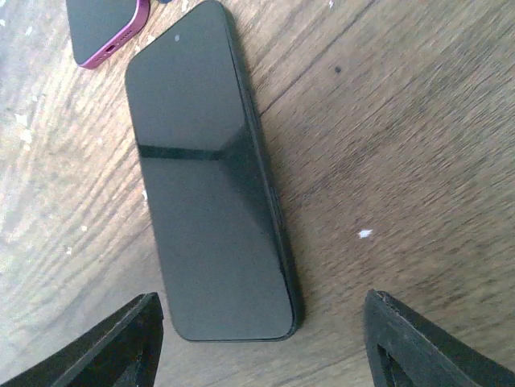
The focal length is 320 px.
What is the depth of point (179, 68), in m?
0.147
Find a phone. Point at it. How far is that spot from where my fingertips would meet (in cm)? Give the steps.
Where the fingertips would meet: at (262, 311), depth ≈ 9.5 cm
Phone: at (224, 249), depth ≈ 13.5 cm
Ahead = object depth - fingertip depth = 13.5 - 9.5 = 4.0 cm
Right of the fingertips ≈ -1.6 cm
Down from the fingertips ≈ -1.2 cm
Total distance = √(ahead² + right² + down²) = √(4.0² + (-1.6)² + (-1.2)²) = 4.5 cm
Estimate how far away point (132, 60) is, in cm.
16.4
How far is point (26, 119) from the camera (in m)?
0.262
